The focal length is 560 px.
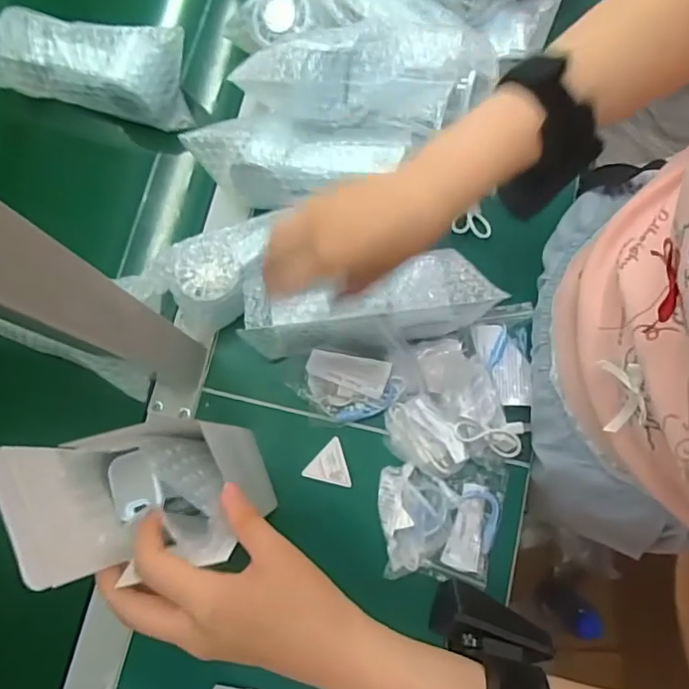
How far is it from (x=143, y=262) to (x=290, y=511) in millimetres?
270

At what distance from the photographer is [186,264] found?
45.6 cm

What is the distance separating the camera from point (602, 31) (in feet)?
1.011

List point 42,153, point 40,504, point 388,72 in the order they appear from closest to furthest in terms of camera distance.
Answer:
point 40,504
point 388,72
point 42,153

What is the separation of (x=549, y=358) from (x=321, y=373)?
0.609ft

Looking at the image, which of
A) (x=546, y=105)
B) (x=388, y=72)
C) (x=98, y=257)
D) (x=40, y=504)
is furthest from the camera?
(x=98, y=257)

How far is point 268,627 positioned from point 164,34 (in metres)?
0.485

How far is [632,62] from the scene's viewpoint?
314 millimetres

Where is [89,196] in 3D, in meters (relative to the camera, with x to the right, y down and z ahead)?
(-0.494, -0.287, 1.092)

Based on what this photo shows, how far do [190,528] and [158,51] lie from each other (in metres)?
0.418

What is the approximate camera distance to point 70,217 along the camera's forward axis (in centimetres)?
110.7

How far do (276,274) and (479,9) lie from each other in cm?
32.8

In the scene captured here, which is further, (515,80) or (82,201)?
(82,201)

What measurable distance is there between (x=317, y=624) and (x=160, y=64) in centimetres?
48.1

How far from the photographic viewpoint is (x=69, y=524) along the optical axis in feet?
0.912

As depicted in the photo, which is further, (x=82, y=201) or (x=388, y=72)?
(x=82, y=201)

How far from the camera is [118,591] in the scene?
289 mm

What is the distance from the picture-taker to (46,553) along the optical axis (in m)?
0.256

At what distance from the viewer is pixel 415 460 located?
467 mm

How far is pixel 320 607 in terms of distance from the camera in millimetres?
277

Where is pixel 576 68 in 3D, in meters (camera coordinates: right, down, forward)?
(0.133, -0.158, 0.316)

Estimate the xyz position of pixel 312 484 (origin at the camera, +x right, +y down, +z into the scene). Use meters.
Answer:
(-0.028, 0.122, 0.484)

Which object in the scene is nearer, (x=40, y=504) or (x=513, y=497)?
(x=40, y=504)
